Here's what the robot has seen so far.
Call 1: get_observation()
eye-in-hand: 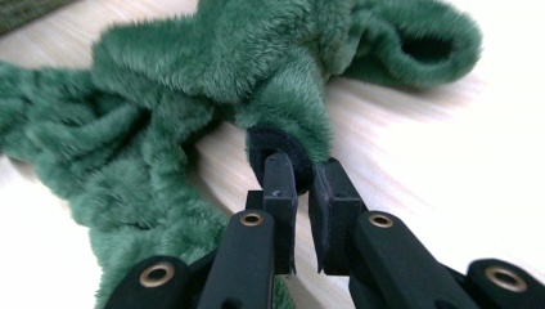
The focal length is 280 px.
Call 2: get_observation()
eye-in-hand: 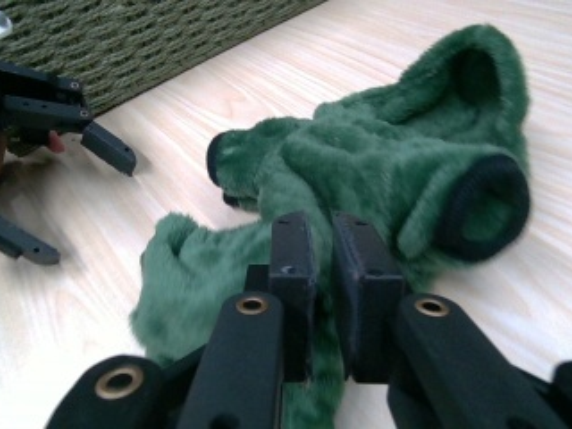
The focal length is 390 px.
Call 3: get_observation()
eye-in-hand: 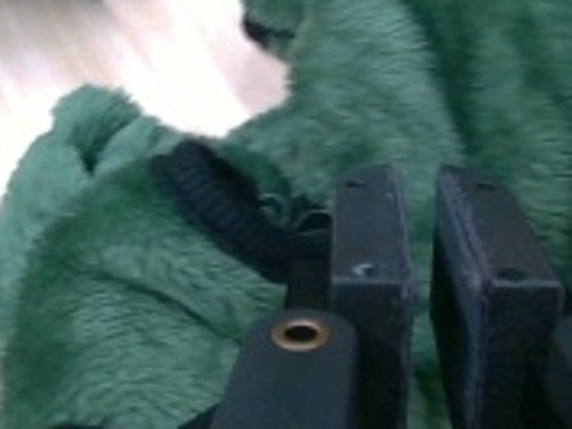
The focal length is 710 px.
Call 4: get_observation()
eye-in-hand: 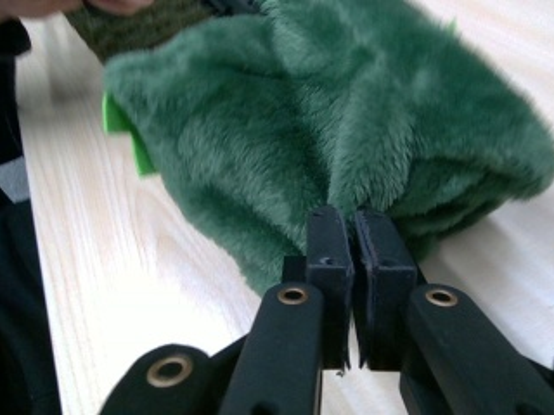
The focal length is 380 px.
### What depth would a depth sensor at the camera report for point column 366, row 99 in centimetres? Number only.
10.1

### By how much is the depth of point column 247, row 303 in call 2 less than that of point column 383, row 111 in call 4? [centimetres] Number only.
2.5

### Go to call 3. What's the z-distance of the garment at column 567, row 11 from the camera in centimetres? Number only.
13.2

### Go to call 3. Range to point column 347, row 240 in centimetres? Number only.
8.2

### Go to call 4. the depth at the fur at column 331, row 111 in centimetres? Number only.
10.9

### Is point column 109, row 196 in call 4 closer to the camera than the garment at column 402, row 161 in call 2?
no

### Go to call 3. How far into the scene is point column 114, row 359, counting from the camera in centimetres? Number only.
9.9

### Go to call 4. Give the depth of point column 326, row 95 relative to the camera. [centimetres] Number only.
11.3

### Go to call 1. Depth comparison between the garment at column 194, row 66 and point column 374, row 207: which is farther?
point column 374, row 207

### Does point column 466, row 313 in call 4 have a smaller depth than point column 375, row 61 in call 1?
yes

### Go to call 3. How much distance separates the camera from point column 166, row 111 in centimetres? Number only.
21.2

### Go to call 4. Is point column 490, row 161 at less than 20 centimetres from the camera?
yes

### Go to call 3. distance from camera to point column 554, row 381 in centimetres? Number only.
6.8

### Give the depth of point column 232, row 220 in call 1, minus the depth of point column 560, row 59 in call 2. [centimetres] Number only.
-23.2

